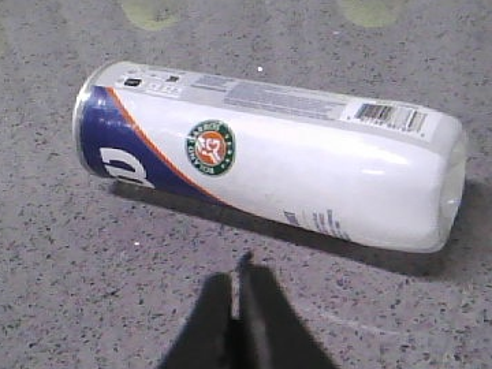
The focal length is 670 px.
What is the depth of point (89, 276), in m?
0.371
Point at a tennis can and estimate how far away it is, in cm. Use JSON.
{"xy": [366, 171], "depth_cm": 30.5}
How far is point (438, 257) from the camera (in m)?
0.341
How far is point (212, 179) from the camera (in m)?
0.344
